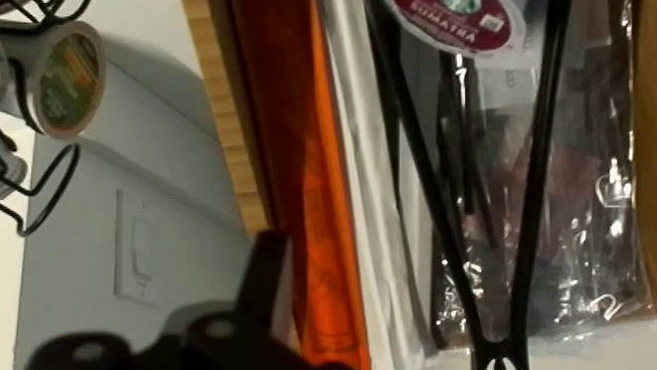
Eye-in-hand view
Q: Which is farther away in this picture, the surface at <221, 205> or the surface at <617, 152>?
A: surface at <221, 205>
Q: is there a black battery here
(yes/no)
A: No
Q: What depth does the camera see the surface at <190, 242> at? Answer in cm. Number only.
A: 85.3
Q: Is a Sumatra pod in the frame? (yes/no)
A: Yes
